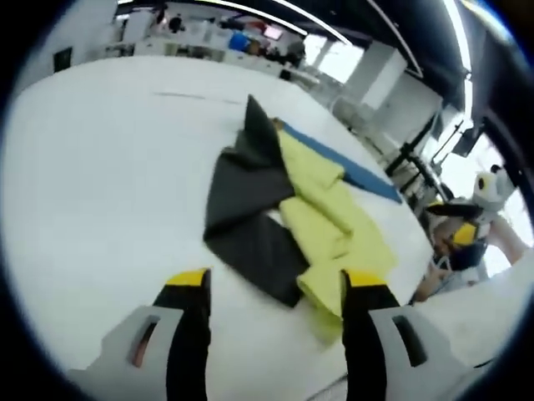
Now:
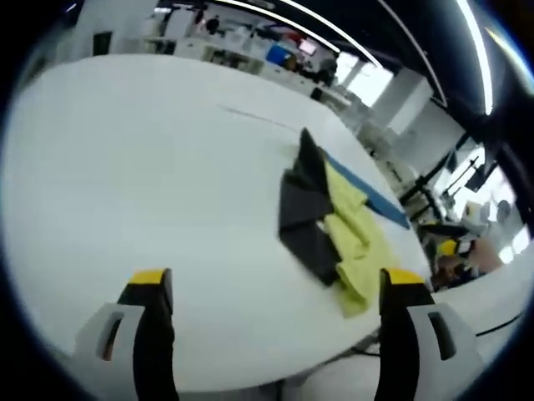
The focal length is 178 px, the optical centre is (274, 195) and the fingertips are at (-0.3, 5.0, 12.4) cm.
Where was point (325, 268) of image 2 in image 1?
[284, 283]
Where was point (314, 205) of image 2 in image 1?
[263, 189]
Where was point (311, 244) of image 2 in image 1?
[257, 248]
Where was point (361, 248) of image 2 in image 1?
[342, 241]
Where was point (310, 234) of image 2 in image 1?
[255, 233]
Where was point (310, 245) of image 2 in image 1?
[256, 250]
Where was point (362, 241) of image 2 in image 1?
[342, 230]
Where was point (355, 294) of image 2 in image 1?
[330, 314]
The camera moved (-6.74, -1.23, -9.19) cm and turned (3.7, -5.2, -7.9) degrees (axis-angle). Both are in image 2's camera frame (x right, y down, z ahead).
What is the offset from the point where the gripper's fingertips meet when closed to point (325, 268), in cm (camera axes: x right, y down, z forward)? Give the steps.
Match in image 1: (284, 283)
Lens distortion: too large to triangulate
Depth ≈ 24.6 cm
Right of the camera ≈ 7.7 cm
Down from the camera ≈ 11.0 cm
Offset = (right, down, depth) - fingertips = (7.7, 11.0, 24.6) - (-0.3, 5.0, 12.4) = (8.0, 6.0, 12.2) cm
Would the fingertips close on that exact spot? no
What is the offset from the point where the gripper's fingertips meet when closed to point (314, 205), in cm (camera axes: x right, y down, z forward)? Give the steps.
Match in image 1: (263, 189)
Lens distortion: small
Corrected for the turn = (263, 189) rotated by (-3.7, 5.2, 7.9) degrees = (279, 200)
Disparity in x = 279 - 314 = -35 px
Pixels from centre = 279 - 274 = 5 px
Depth = (focal length × move right - pixels from centre × move ahead) / disparity = (178 × (-6.74) - 5 × (-9.19)) / (-35) = (-1199.72 - (-45.95)) / (-35) = -1153.77 / (-35) = 33.0 cm
Right of the camera ≈ 7.6 cm
Down from the camera ≈ 1.9 cm
Offset = (right, down, depth) - fingertips = (7.6, 1.9, 33.0) - (-0.3, 5.0, 12.4) = (7.9, -3.1, 20.6) cm
Would the fingertips close on that exact spot? no
